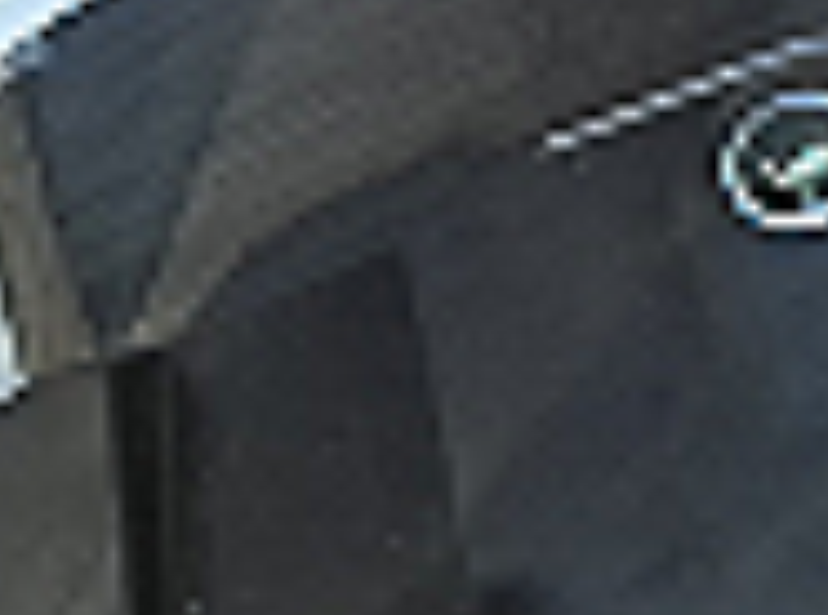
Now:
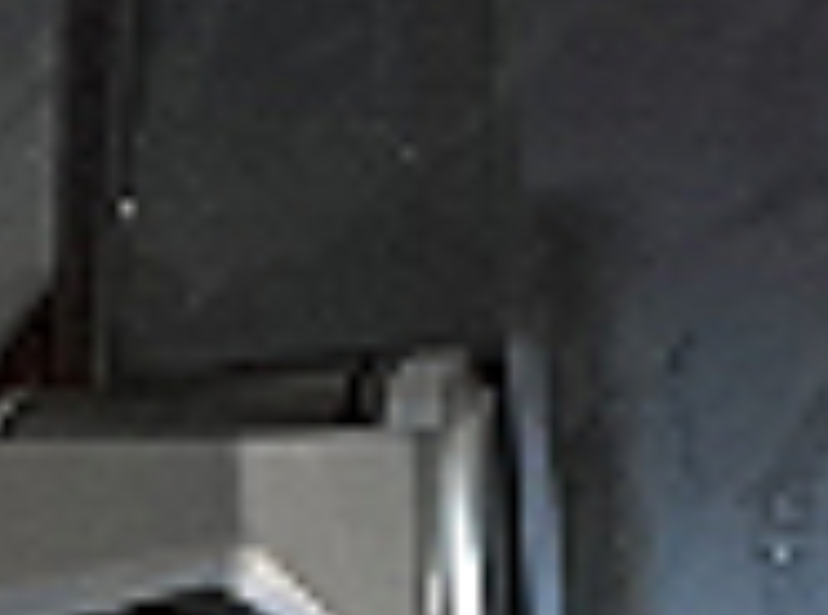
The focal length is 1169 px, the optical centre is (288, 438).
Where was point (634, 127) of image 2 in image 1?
[546, 518]
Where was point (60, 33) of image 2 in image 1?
[116, 484]
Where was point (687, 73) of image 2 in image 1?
[579, 470]
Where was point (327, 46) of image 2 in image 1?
[320, 460]
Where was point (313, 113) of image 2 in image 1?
[317, 517]
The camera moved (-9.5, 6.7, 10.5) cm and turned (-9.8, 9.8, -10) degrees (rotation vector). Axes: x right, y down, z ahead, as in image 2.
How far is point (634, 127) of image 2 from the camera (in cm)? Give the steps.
In image 1: (546, 518)
Lens distortion: small
Corrected for the turn = (546, 518) rotated by (9.8, -9.8, 10) degrees = (343, 344)
Disparity in x = 343 - 634 = -291 px
Pixels from centre = 343 - 288 = 55 px
Depth = (focal length × move right - pixels from centre × move ahead) / disparity = (1169 × (-9.5) - 55 × 10.5) / (-291) = (-11105.5 - 577.5) / (-291) = -11683 / (-291) = 40.1 cm
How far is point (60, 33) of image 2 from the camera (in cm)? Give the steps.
In image 1: (116, 484)
Lens distortion: small
Corrected for the turn = (116, 484) rotated by (9.8, -9.8, 10) degrees = (-86, 231)
Disparity in y = 231 - 33 = 198 px
Pixels from centre = 231 - 438 = -207 px
Depth = (focal length × move down - pixels from centre × move ahead) / disparity = (1169 × 6.7 - (-207) × 10.5) / 198 = (7832.3 - (-2173.5)) / 198 = 10005.8 / 198 = 50.5 cm
